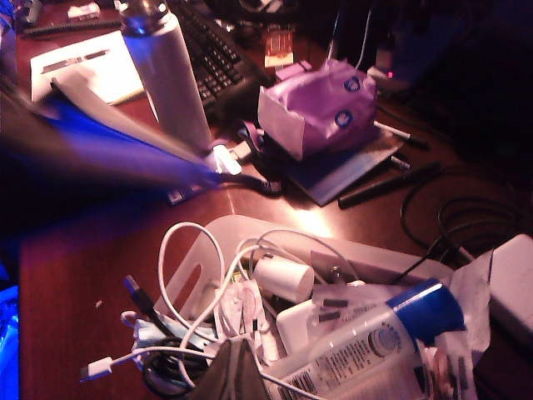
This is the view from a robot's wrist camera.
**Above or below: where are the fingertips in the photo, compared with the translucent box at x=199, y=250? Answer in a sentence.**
The fingertips appear below the translucent box at x=199, y=250 in the photo.

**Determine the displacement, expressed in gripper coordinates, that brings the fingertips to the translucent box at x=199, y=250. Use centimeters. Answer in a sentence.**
Shift 5.9 centimetres to the left, 13.4 centimetres down and 20.0 centimetres forward.

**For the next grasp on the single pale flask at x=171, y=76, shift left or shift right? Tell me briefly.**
Left!

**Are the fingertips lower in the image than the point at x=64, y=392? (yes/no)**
No.

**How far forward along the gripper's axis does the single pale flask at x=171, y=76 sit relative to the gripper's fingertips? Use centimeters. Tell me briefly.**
The single pale flask at x=171, y=76: 39.7 centimetres.

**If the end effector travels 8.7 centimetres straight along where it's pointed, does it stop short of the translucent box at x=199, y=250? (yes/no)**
Yes.

